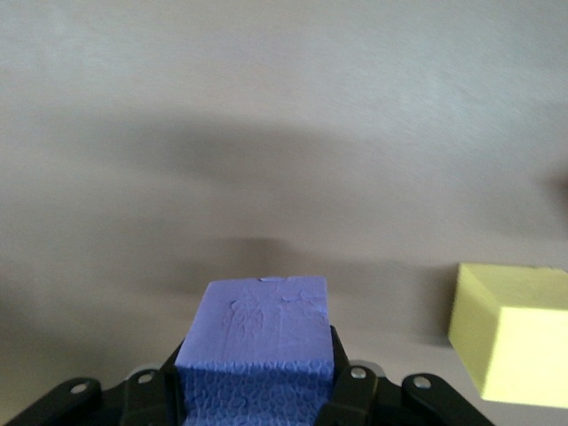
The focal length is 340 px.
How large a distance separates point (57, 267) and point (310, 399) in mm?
243

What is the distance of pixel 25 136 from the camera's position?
0.242 meters

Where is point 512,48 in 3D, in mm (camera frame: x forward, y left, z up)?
(197, -131, 96)

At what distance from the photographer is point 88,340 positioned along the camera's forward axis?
0.927 feet

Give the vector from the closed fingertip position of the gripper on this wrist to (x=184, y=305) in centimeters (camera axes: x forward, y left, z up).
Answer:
(10.0, 6.8, -1.1)

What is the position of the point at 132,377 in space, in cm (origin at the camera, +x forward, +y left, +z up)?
(11.3, 5.1, -5.4)

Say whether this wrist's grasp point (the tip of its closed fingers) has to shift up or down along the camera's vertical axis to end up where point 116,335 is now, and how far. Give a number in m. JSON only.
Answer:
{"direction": "down", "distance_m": 0.039}

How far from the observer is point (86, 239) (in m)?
0.258

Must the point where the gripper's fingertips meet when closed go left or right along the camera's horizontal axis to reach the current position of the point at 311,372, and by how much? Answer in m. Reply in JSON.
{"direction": "right", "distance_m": 0.019}

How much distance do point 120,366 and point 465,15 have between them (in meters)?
0.355

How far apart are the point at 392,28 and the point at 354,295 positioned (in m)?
0.174

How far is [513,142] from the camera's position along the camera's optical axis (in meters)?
0.209

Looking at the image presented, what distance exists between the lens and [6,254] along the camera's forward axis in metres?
0.270

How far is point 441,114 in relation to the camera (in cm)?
21.0

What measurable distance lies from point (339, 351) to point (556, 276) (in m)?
0.178

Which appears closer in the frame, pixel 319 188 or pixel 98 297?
pixel 319 188

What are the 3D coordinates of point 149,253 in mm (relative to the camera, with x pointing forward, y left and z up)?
(255, 102, -29)

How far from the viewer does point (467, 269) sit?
0.224 metres

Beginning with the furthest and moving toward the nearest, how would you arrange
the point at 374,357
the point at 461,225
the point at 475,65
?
the point at 374,357, the point at 461,225, the point at 475,65

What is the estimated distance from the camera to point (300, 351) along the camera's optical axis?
0.384ft

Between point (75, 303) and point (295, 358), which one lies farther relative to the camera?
point (75, 303)

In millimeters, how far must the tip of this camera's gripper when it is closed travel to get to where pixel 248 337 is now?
42

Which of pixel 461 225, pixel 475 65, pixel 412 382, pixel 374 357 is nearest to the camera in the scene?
pixel 412 382

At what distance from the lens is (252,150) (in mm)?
228

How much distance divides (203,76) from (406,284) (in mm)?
196

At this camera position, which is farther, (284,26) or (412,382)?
(284,26)

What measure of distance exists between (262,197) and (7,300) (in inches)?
9.21
